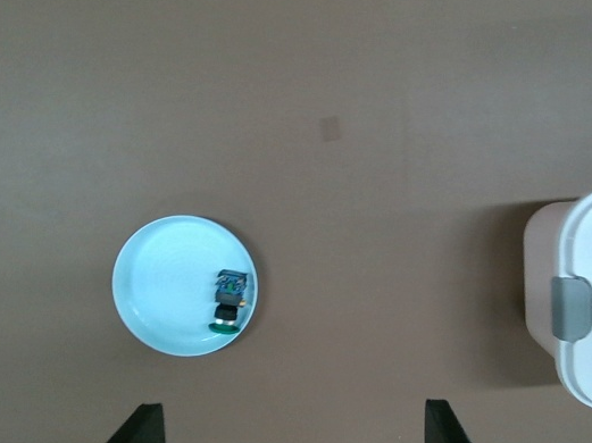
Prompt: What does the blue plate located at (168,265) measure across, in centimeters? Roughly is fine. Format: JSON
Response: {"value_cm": 19}

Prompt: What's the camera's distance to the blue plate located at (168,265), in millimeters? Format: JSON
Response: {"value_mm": 579}

